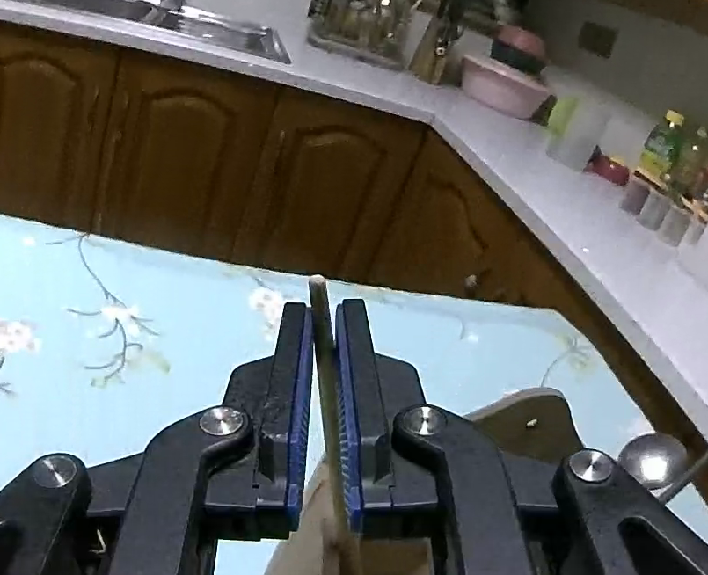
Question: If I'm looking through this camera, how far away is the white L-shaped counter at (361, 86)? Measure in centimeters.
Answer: 118 centimeters

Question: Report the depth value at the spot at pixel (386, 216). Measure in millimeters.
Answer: 1340 millimeters

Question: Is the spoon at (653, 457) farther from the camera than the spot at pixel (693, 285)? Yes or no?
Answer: no

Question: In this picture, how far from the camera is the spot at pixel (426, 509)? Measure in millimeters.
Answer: 74 millimeters

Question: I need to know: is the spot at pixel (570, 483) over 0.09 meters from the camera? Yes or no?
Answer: no

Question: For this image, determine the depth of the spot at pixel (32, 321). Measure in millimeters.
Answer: 356 millimeters

